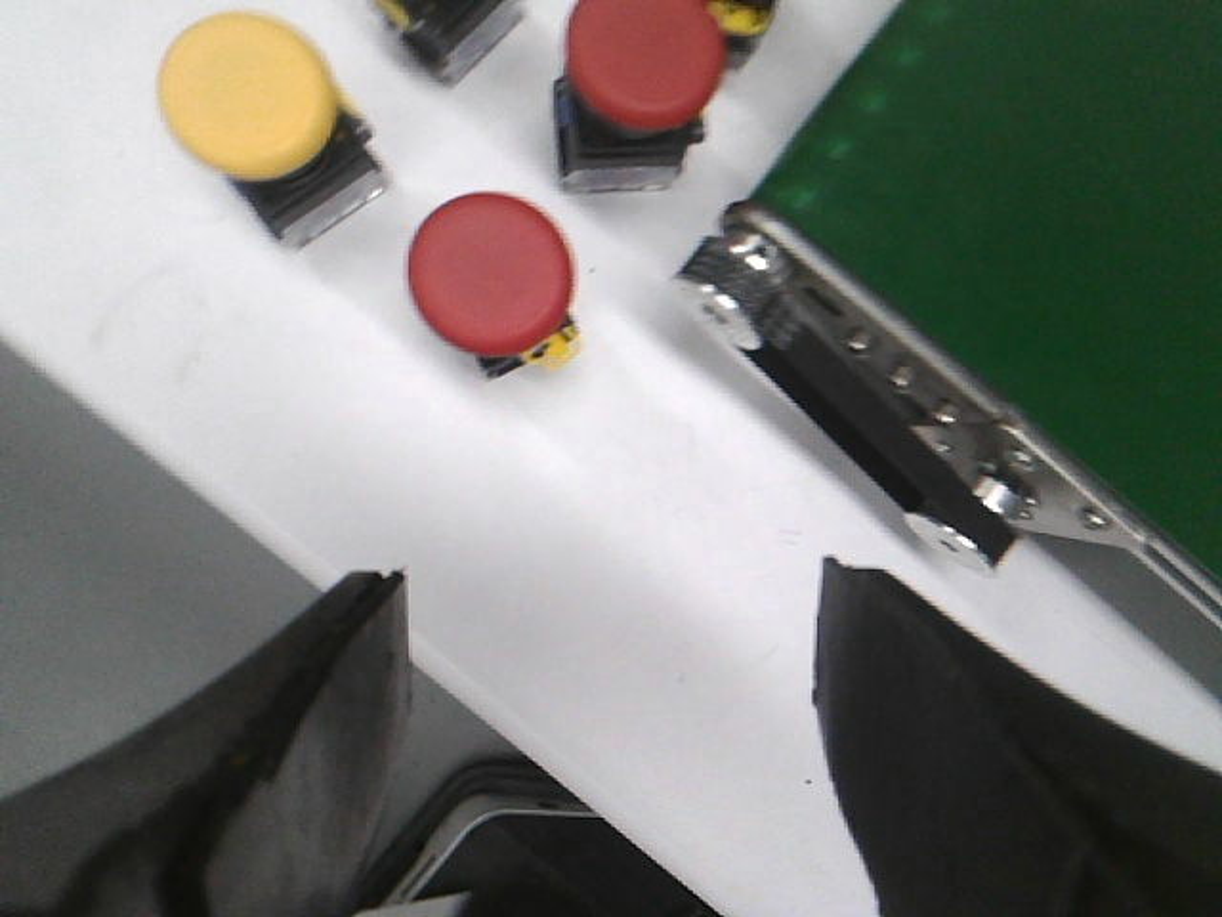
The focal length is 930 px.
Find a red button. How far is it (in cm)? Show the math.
Location: (646, 58)
Endpoints: (568, 65), (724, 65)
Size in pixels = 724 − 568 = 156 px
Physical size ≈ 3.7 cm
Depth = focal length × physical size / size in pixels = 930 × 3.7 / 156 = 22.1 cm
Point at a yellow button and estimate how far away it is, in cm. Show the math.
Location: (249, 90)
Endpoints: (192, 152), (305, 38)
Size in pixels = √((305 − 192)² + (152 − 38)²) = 161 px
Physical size ≈ 3.6 cm
Depth = focal length × physical size / size in pixels = 930 × 3.6 / 161 = 20.8 cm
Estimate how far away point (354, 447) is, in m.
0.279
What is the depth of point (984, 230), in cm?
23.2
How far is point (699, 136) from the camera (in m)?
0.257
